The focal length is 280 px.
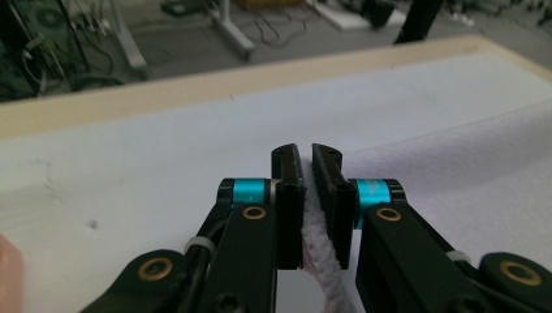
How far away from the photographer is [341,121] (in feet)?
0.832

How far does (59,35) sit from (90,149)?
4.378 ft

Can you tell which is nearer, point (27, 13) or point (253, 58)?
point (27, 13)

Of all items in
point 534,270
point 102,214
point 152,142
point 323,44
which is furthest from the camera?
point 323,44

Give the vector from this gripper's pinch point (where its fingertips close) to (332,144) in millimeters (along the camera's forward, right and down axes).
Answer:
(119, 37, -18)

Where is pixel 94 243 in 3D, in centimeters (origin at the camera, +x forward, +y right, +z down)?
(15.5, -10.1, 4.8)

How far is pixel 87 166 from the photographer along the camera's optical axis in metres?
0.190

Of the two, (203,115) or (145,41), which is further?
(145,41)

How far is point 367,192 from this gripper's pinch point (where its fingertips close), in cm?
3.5

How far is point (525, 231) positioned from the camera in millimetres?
191

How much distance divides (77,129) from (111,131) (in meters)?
0.025

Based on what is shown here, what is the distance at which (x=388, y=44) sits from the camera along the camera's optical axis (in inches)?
75.73

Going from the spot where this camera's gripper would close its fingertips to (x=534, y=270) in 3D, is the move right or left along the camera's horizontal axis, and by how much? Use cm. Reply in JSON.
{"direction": "right", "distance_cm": 4.0}

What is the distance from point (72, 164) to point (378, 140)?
0.762 ft

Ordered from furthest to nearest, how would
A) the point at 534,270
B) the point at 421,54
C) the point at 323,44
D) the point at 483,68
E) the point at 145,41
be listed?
1. the point at 323,44
2. the point at 145,41
3. the point at 421,54
4. the point at 483,68
5. the point at 534,270

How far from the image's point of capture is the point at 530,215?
0.657ft

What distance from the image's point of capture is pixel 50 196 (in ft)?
0.563

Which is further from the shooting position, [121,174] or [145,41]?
[145,41]

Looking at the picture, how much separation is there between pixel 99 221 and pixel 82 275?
0.032 meters

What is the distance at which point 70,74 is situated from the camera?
127.8 centimetres

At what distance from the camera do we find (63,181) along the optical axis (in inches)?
7.07

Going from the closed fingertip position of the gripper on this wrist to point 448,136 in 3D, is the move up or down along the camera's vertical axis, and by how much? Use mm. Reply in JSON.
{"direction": "up", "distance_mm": 23}

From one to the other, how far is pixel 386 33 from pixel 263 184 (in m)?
2.313

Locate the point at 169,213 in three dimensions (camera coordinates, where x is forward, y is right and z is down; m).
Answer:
(0.173, -0.065, 0.035)

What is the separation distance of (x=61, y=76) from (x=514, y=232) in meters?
1.585

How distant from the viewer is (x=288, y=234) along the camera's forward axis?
8.3cm

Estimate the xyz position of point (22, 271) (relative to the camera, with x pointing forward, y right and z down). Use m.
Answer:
(0.141, -0.127, 0.058)
